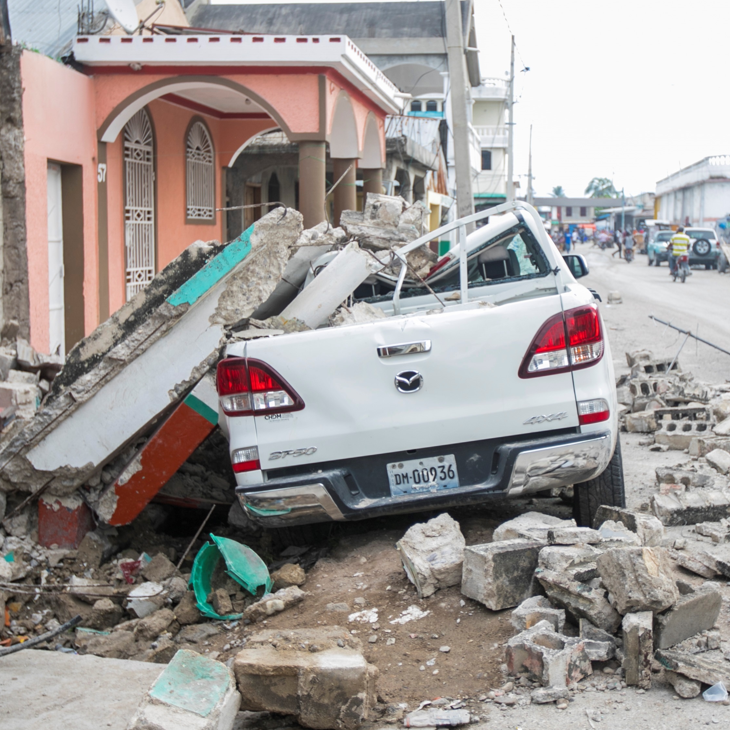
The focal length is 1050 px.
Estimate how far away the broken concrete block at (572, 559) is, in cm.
419.9
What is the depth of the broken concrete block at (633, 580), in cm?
387.3
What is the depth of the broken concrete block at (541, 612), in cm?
407.8
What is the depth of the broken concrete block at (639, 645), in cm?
372.9
